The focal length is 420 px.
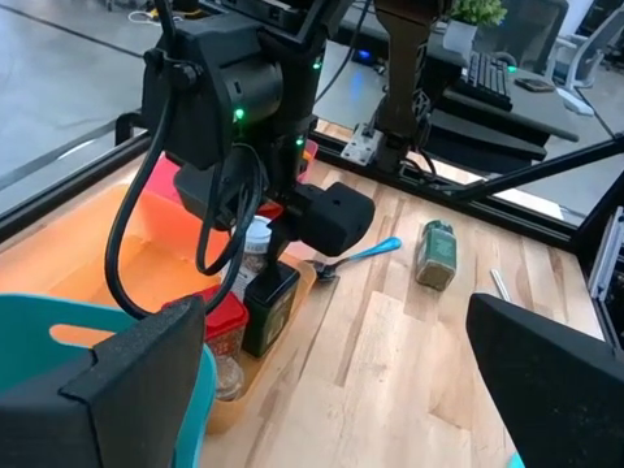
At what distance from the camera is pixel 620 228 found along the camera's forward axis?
2.191 feet

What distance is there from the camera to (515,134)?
1131 millimetres

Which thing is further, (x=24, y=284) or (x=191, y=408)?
(x=24, y=284)

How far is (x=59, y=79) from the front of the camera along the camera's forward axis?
273.3 centimetres

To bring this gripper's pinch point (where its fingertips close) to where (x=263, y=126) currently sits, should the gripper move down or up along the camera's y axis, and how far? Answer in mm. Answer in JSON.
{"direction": "up", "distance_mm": 96}

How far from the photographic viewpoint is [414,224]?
2.254 feet

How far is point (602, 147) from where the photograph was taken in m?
0.64

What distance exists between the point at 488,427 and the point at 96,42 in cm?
394.1

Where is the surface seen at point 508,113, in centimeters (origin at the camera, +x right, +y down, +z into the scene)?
(50.5, -30.9, 109.4)

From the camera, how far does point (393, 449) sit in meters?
0.38

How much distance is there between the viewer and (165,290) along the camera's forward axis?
45.9 centimetres

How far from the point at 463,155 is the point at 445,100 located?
26.98 inches

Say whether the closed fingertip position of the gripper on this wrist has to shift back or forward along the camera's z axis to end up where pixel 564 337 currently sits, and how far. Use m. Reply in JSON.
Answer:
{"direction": "back", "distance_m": 0.029}

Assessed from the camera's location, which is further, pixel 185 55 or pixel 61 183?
pixel 61 183

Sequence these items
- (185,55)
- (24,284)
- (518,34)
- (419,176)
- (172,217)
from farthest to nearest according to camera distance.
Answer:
(518,34)
(419,176)
(172,217)
(24,284)
(185,55)

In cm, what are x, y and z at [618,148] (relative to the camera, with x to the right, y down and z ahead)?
(45.1, -12.5, 62.8)

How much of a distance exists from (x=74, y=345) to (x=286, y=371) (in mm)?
198

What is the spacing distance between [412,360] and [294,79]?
332mm

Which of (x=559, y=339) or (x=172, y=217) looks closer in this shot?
(x=559, y=339)

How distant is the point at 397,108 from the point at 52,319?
1.824 feet

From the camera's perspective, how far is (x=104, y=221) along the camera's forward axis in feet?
1.58

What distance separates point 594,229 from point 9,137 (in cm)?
255.0

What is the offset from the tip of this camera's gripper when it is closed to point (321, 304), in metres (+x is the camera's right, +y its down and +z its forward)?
(0.004, 0.064, 0.390)

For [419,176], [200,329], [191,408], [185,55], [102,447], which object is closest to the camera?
[102,447]

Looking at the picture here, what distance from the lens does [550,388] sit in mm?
78

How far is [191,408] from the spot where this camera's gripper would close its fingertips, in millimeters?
209

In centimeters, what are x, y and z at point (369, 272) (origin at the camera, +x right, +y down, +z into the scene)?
(7.7, 5.2, 56.9)
